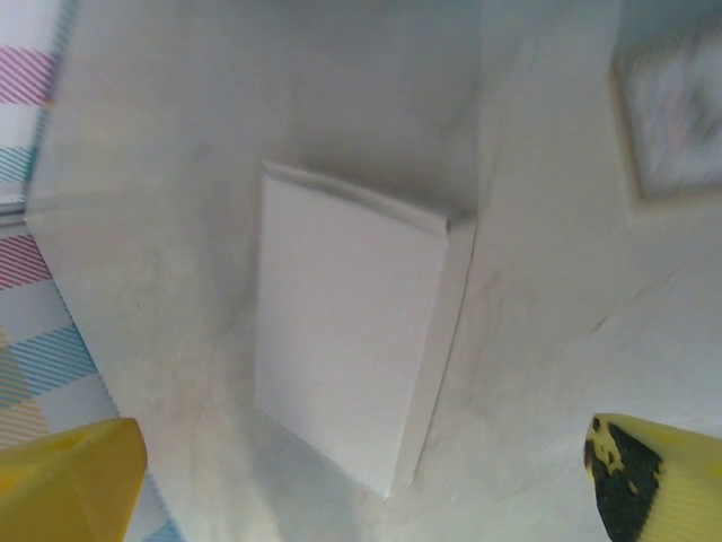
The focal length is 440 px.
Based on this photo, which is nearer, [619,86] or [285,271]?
[619,86]

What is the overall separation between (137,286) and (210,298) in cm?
14.5

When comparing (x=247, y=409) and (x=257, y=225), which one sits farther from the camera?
(x=247, y=409)

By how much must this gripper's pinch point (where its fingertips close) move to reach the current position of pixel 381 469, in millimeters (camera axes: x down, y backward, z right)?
(94, -197, 16)

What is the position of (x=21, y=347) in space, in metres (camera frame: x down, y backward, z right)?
(0.113, -0.663, -0.504)

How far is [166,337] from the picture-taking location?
0.494 metres

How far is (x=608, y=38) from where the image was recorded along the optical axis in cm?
18.1

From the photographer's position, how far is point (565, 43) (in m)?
0.191

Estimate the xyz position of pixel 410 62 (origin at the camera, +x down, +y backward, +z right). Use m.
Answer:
(-0.112, -0.236, 0.029)

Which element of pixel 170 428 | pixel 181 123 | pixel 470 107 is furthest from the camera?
pixel 170 428

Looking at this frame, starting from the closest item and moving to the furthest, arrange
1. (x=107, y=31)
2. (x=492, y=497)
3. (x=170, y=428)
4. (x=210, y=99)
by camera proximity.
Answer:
(x=492, y=497) → (x=210, y=99) → (x=107, y=31) → (x=170, y=428)

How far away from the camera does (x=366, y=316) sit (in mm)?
260

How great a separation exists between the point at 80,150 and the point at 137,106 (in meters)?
0.149

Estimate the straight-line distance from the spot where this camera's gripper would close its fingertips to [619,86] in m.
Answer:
0.164

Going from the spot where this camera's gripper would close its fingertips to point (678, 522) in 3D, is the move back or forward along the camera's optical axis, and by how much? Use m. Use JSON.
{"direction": "back", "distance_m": 0.025}

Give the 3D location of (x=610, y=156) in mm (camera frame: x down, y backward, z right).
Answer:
(-51, -191, 111)

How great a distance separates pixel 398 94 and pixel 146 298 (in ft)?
1.267

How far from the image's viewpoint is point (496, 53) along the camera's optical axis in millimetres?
209

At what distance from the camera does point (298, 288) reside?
0.948ft

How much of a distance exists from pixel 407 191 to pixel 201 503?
501 millimetres

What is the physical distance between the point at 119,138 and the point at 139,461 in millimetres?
439

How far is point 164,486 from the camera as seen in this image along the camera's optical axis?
2.024ft

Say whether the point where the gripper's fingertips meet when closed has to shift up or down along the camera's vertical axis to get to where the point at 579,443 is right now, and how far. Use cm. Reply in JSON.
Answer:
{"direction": "down", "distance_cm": 5.5}

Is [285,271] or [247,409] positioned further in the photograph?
[247,409]

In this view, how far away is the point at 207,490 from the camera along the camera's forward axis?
1.747 ft

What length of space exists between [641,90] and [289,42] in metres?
0.206

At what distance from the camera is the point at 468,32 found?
214 millimetres
